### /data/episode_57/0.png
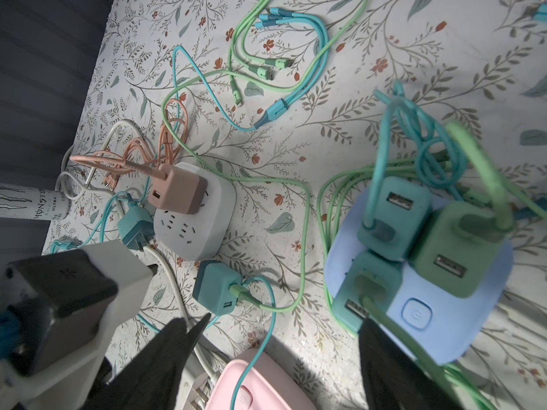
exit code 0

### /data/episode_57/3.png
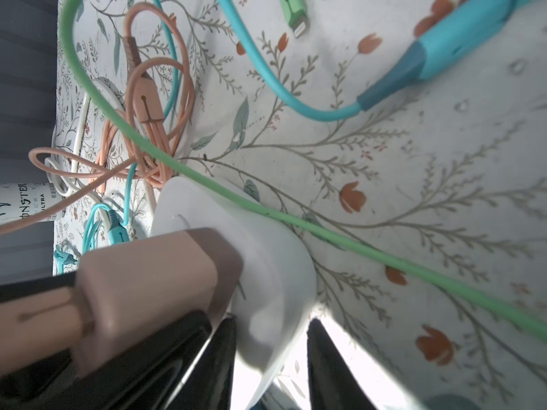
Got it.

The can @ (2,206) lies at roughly 312 mm from the camera.
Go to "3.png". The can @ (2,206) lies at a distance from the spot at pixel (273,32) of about 429 mm.
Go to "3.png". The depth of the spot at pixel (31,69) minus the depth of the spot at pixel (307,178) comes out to 255 mm.
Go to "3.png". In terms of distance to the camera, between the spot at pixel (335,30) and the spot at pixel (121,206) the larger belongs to the spot at pixel (121,206).
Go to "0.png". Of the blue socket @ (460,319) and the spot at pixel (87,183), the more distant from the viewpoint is the spot at pixel (87,183).
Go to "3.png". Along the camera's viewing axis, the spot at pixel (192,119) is 156 mm out.
